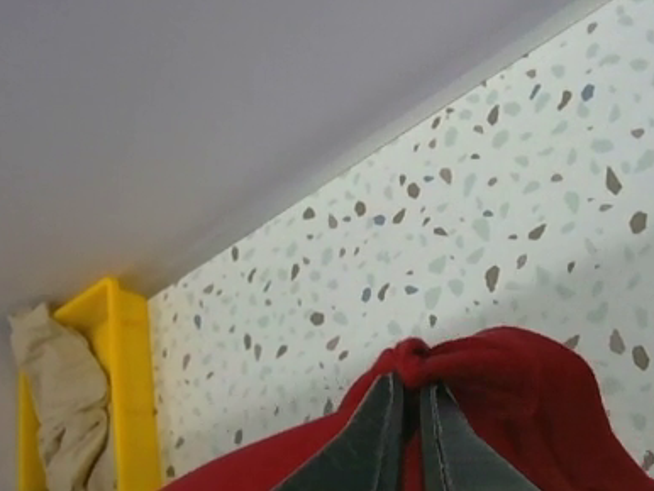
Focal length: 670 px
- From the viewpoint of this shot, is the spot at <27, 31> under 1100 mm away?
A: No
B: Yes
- B: Yes
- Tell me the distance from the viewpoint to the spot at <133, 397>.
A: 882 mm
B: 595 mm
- A: 882 mm
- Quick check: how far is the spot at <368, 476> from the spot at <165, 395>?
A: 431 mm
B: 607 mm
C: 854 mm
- C: 854 mm
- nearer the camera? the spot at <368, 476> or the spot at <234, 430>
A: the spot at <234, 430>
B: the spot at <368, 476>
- B: the spot at <368, 476>
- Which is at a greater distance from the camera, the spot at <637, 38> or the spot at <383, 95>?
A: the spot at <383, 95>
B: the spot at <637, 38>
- A: the spot at <383, 95>
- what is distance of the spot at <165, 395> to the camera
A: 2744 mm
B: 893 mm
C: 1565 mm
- B: 893 mm
